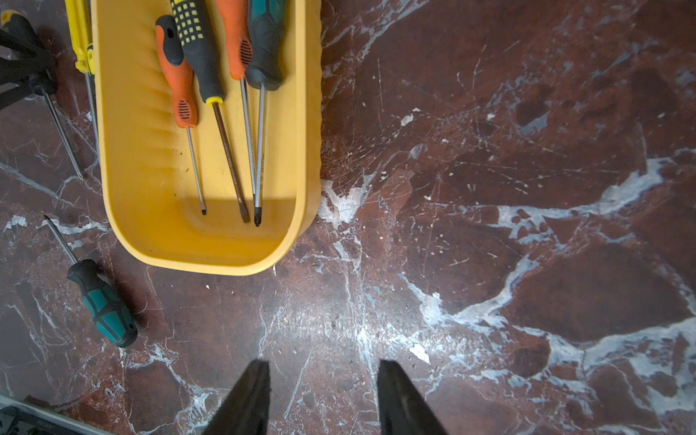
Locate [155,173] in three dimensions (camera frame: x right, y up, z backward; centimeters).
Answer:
(-16.7, 3.5, -22.5)

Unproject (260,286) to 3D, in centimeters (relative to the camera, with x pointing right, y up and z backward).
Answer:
(-7.9, -5.7, -24.5)

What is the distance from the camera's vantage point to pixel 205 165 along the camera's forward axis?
0.793 ft

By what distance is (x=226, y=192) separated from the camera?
24.0cm

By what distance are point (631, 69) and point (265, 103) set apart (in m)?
0.234

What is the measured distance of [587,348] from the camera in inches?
7.64

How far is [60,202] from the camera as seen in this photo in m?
0.298

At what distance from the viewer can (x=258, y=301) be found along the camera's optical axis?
247 millimetres

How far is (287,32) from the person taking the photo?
8.39 inches

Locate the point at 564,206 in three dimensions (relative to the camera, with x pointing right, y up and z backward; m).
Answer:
(0.134, 0.007, -0.189)

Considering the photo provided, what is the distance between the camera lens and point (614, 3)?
174 millimetres

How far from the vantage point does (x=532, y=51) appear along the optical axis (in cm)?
18.4

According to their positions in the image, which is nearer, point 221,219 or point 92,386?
point 221,219

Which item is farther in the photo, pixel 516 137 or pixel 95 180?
pixel 95 180

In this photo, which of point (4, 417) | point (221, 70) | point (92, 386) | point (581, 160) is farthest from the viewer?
point (4, 417)

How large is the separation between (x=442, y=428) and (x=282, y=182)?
19.1 centimetres

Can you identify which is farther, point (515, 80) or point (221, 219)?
point (221, 219)

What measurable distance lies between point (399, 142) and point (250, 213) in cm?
13.4

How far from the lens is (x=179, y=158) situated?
0.801ft

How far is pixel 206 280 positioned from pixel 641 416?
326 millimetres

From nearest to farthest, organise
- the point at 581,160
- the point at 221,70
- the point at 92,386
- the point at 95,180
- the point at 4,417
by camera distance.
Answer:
the point at 581,160 → the point at 221,70 → the point at 95,180 → the point at 92,386 → the point at 4,417

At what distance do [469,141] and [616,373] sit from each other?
16.1 centimetres

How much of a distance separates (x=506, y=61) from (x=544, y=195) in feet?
0.273
